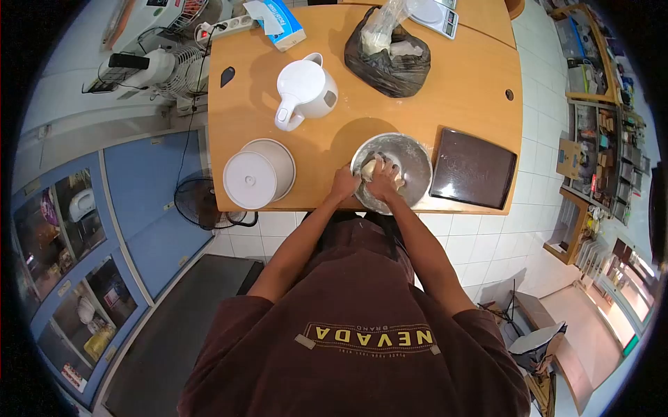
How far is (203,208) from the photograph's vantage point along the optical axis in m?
1.179

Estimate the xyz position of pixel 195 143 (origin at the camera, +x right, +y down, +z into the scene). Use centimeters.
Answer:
(-103.6, -53.0, 123.2)

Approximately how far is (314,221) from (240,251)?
1.488 metres

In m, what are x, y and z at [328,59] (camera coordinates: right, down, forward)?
(-0.030, -0.477, 0.523)

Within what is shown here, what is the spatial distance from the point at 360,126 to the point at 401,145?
0.452 ft

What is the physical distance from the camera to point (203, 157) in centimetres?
127.3

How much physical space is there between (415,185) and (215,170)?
67.8cm

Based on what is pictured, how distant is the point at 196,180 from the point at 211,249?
648 millimetres

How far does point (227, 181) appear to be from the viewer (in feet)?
1.800

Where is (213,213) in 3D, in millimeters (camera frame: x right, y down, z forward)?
(-812, -22, 1229)

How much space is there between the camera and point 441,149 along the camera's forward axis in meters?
0.620

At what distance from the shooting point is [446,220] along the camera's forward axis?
147.8cm

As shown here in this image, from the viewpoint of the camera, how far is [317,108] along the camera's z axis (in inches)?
20.91

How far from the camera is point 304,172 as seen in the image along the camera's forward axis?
66.3 centimetres

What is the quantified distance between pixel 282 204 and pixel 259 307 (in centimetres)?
44.7

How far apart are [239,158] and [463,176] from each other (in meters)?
0.730

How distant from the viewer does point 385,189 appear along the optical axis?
562mm

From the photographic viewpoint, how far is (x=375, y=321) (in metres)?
0.255
